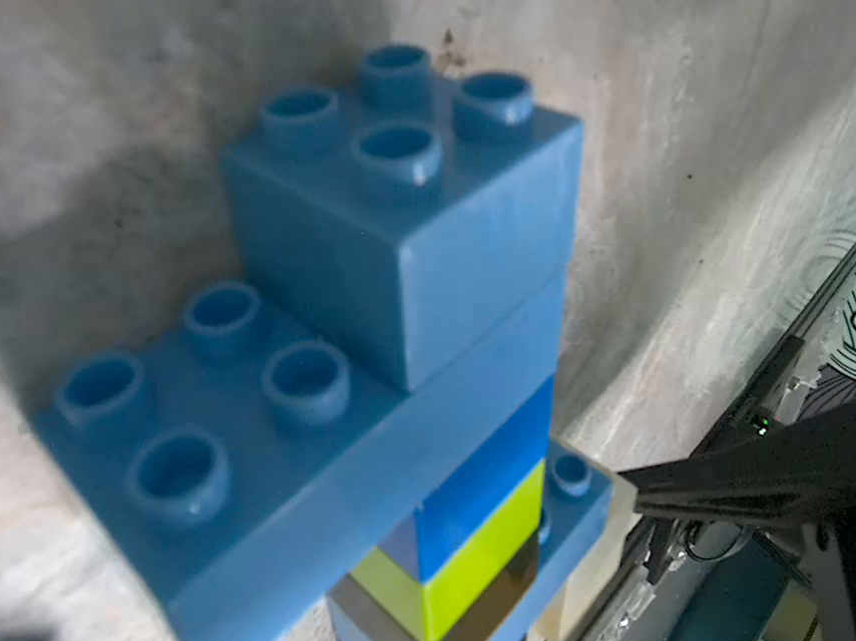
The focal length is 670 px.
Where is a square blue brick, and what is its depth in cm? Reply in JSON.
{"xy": [472, 491], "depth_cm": 10.1}
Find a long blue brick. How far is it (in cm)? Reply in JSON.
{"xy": [245, 500], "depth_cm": 6.7}
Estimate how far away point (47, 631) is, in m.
0.09
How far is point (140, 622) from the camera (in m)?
0.10
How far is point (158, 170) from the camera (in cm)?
7.7
